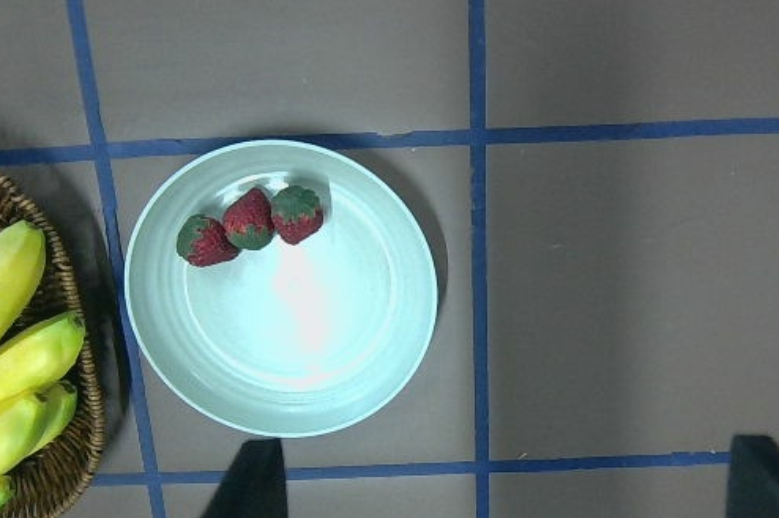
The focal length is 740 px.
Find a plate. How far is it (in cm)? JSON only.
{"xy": [300, 355], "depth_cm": 49.9}
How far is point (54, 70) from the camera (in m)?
0.450
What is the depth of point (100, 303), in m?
0.495
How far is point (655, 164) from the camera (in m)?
0.470
